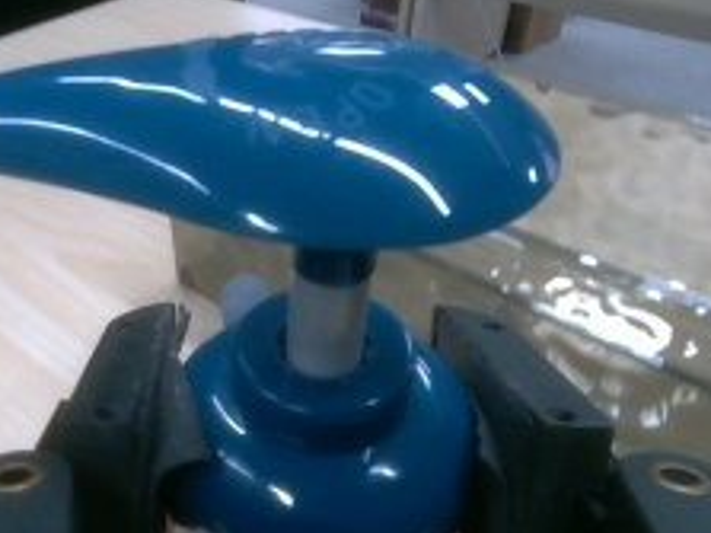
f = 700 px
- Which is further off, pixel column 132, row 14 or pixel column 626, row 17?
= pixel column 626, row 17
- What's the distance to pixel column 693, row 221 from the camera position, in inches?
= 13.2
- Roughly how far is pixel column 55, row 199 from pixel column 674, row 327 in the actual scene, in inches?
= 12.4
- Need the farther of pixel column 572, row 196 and pixel column 578, row 39 from the camera.
= pixel column 578, row 39
- Estimate the distance between the camera and pixel column 55, row 199. [inches]
= 14.6
- How far into the scene is pixel column 674, row 327, counting from the camera, in inches?
= 13.0
